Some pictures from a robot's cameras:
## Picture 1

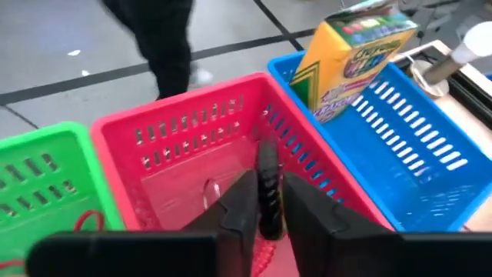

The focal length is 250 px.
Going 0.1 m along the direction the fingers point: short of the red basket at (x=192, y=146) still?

no

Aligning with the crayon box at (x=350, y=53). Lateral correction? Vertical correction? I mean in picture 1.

right 0.049 m / up 0.054 m

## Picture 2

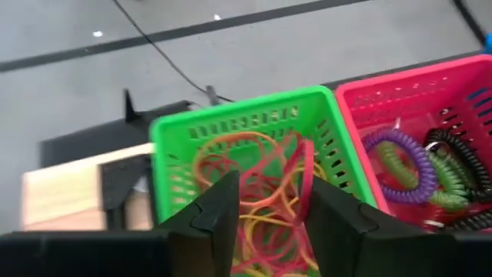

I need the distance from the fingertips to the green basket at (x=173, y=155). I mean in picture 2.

0.080 m

